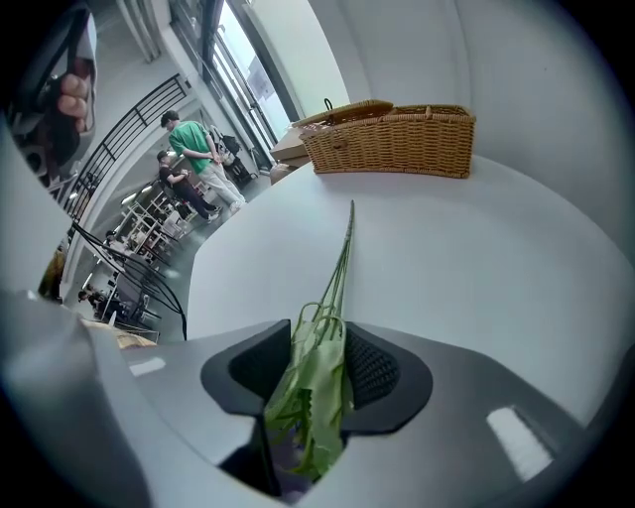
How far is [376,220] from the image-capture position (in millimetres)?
178

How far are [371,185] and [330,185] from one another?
8.0 cm

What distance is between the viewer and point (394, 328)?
0.358ft

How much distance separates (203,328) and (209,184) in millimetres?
2274

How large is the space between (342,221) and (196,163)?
228.2 cm

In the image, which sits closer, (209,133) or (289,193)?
(289,193)

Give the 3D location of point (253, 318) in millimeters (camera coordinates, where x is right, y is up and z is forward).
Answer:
(-76, -80, 156)

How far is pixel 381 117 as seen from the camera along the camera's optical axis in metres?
0.164

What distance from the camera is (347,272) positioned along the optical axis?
151 millimetres

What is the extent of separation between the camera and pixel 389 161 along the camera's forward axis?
0.211m

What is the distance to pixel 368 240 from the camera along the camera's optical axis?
16.5 centimetres

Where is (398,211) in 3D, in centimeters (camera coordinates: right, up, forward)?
(9.9, 4.8, 17.2)

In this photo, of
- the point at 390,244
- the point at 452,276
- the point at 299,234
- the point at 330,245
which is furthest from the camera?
the point at 299,234

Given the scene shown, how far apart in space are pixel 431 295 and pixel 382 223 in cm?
9.7

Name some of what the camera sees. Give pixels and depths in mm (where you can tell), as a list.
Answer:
- leaves [322,388]
- basket [392,140]: 182 mm

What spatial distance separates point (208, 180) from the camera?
164.5 centimetres

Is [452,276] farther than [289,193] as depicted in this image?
No

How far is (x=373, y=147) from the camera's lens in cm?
20.8
